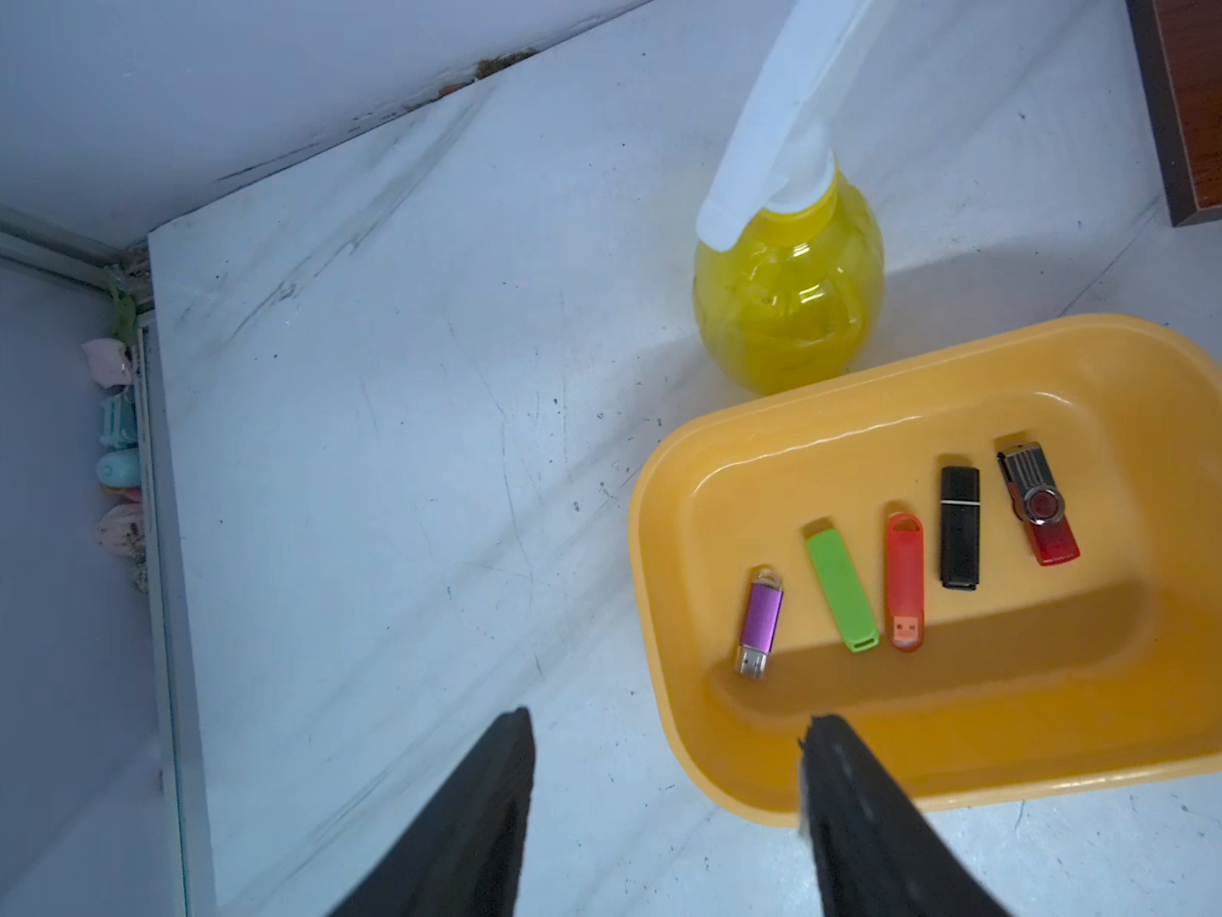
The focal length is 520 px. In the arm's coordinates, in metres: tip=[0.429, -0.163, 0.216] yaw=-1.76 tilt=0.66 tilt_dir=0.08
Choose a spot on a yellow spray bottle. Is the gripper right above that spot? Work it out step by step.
Yellow spray bottle: pixel (787, 300)
Going straight down, the gripper lands at: (746, 612)
Offset right in the picture ≈ 0.025 m
Offset up in the picture ≈ 0.124 m
Picture right, in the arm's axes = (cos(yaw), sin(yaw)) = (cos(-1.76), sin(-1.76)) = (-0.188, -0.982)
Picture up, in the arm's axes = (-sin(yaw), cos(yaw)) = (0.982, -0.188)
Move = offset right × picture right + offset up × picture up = 0.025 × (-0.188, -0.982) + 0.124 × (0.982, -0.188) = (0.117, -0.048) m
New position = tip + move = (0.429, -0.163) + (0.117, -0.048) = (0.546, -0.211) m
Distance to move = √(0.117² + (-0.048)²) = 0.126 m
Lined up (within 0.02 m)? 0.126 ≥ 0.02, so no
